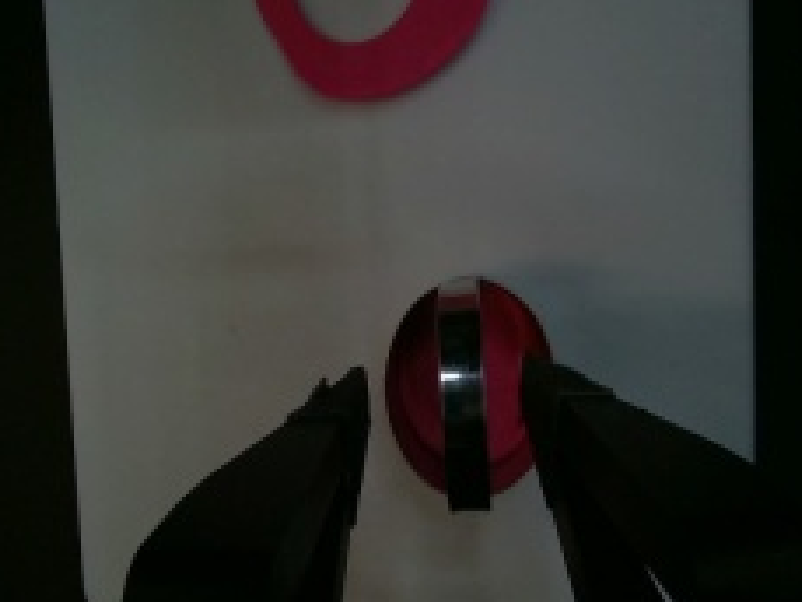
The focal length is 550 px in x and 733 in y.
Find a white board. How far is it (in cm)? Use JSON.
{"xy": [236, 236], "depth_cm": 20.1}
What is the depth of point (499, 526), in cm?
19.6
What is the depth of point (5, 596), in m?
0.219
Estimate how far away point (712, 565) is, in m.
0.070
